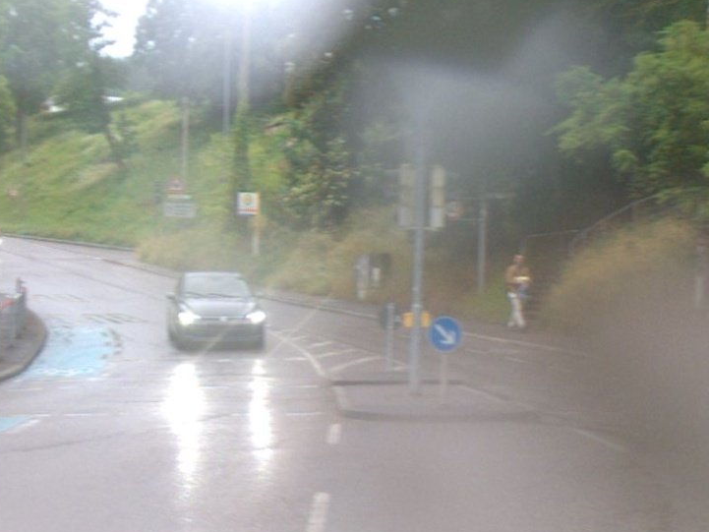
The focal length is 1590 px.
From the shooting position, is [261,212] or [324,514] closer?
[324,514]

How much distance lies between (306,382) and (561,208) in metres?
23.4

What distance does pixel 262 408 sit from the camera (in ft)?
65.8

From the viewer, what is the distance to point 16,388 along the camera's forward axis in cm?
2292

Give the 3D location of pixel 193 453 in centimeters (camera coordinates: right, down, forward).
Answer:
(-152, 169, 1490)

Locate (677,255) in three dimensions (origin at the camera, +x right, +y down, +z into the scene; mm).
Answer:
(7229, -237, 35818)

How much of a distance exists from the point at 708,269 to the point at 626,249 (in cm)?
395

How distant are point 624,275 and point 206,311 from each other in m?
9.78

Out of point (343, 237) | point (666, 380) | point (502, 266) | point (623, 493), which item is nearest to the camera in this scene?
point (623, 493)

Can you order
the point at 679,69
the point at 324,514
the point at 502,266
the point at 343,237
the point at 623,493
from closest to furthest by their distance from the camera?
the point at 324,514 < the point at 623,493 < the point at 679,69 < the point at 502,266 < the point at 343,237

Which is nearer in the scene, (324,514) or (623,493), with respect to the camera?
(324,514)

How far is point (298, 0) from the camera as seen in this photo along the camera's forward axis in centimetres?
4586

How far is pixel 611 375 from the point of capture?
85.8ft

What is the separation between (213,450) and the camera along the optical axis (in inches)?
606

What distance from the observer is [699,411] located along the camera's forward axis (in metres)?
20.3

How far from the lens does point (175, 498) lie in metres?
12.0

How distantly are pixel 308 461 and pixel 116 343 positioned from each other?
17.7 meters

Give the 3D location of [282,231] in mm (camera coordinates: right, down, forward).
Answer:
(-2975, -1352, 65250)

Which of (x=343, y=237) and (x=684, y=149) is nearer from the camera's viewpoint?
(x=684, y=149)

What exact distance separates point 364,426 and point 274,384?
6283mm

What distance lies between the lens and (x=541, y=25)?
42.4 m

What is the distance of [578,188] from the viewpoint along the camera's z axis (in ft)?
154

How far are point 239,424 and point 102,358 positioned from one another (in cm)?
1079
